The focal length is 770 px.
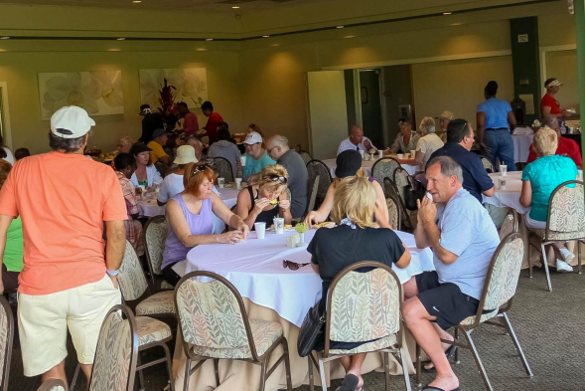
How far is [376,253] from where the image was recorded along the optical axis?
4.05 metres

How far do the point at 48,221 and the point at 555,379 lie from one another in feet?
9.71

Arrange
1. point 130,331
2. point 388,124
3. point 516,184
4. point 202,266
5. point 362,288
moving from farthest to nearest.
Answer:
point 388,124, point 516,184, point 202,266, point 362,288, point 130,331

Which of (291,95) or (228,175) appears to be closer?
(228,175)

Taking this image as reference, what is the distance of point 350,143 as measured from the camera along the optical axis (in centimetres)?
1114

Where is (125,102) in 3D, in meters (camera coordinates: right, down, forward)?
(-3.21, -1.78, 14.95)

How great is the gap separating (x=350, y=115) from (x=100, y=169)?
38.2ft

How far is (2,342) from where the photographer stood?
3.45m

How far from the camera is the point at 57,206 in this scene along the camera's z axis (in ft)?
12.3

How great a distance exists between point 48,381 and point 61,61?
12444 mm

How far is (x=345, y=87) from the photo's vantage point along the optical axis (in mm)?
15045

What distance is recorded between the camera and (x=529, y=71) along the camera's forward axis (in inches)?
500

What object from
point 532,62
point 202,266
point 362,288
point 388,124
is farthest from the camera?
point 388,124

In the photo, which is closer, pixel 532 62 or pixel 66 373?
pixel 66 373

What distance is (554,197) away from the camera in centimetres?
622

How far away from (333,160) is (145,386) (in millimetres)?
7965

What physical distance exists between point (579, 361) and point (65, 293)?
121 inches

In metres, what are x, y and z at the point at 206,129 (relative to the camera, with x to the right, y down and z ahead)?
(-1.66, -1.26, 14.89)

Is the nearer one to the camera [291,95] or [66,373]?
[66,373]

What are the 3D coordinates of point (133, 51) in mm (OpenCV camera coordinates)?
(-3072, -2790, 14956)

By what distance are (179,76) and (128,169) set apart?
26.2 feet

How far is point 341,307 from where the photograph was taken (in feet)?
12.7

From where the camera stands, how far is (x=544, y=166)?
21.4 feet
